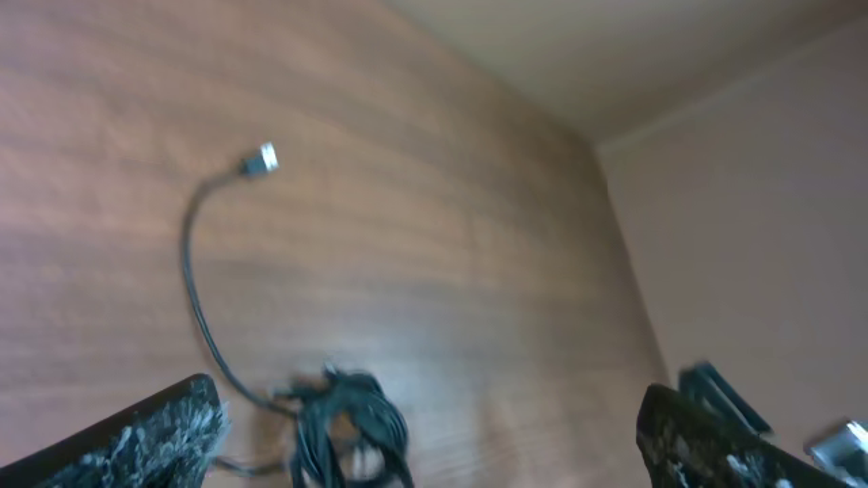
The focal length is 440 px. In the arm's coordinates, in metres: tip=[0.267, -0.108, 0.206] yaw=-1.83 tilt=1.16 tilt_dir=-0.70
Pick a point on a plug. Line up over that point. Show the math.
Plug: pixel (261, 164)
Spot straight below the gripper: (138, 452)
Gap right in the picture ≈ 0.022 m
Gap up in the picture ≈ 0.206 m
Picture right, in the arm's axes = (cos(yaw), sin(yaw)) = (cos(-1.83), sin(-1.83)) = (-0.256, -0.967)
Picture up, in the arm's axes = (-sin(yaw), cos(yaw)) = (0.967, -0.256)
Move = gap right × picture right + gap up × picture up = 0.022 × (-0.256, -0.967) + 0.206 × (0.967, -0.256) = (0.194, -0.074) m
Goal = tip + move = (0.267, -0.108) + (0.194, -0.074) = (0.461, -0.182) m
Distance to move = √(0.194² + (-0.074)²) = 0.208 m
Lined up already (within 0.02 m)? 0.208 ≥ 0.02, so no
